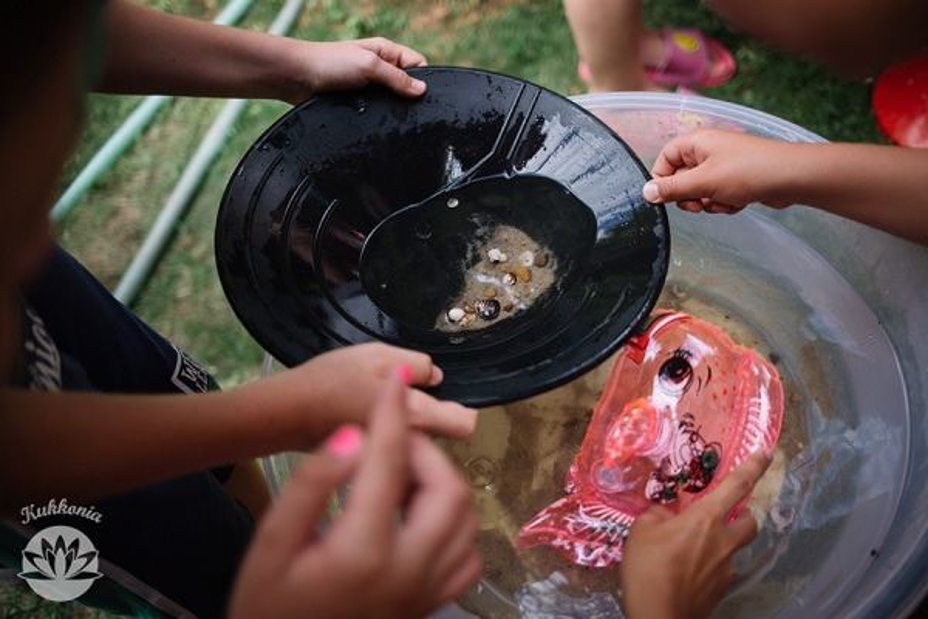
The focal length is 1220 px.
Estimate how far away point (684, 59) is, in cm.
135.7
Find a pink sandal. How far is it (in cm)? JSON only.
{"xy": [692, 61], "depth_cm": 135.8}
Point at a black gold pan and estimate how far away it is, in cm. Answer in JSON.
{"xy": [432, 228], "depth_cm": 101.1}
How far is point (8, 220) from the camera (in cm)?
64.7
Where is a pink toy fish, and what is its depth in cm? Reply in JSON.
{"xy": [659, 435], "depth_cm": 107.6}
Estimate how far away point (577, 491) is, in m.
1.082
